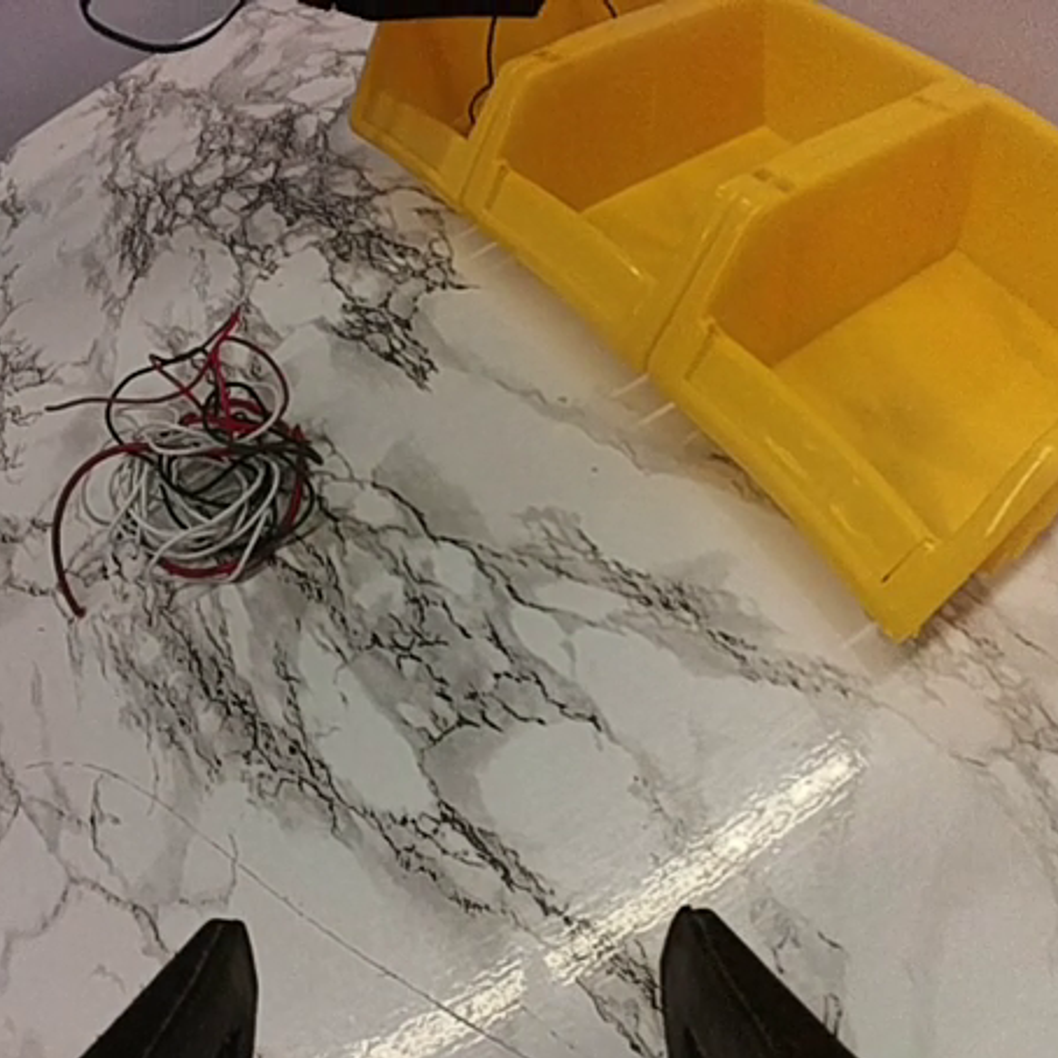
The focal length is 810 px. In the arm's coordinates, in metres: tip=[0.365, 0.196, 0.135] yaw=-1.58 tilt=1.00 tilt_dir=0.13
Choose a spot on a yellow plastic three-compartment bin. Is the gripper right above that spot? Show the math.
Yellow plastic three-compartment bin: pixel (875, 273)
Where the gripper would land: (555, 969)
Gap right in the picture ≈ 0.142 m
Gap up in the picture ≈ 0.220 m
Picture right, in the arm's axes = (cos(yaw), sin(yaw)) = (cos(-1.58), sin(-1.58)) = (-0.009, -1.000)
Picture up, in the arm's axes = (-sin(yaw), cos(yaw)) = (1.000, -0.009)
Move = gap right · picture right + gap up · picture up = 0.142 · (-0.009, -1.000) + 0.220 · (1.000, -0.009) = (0.219, -0.144) m
Goal = tip + move = (0.365, 0.196) + (0.219, -0.144) = (0.584, 0.052) m
Length of the move = √(0.219² + (-0.144)²) = 0.262 m
Lined up (within 0.02 m)? 0.262 ≥ 0.02, so no
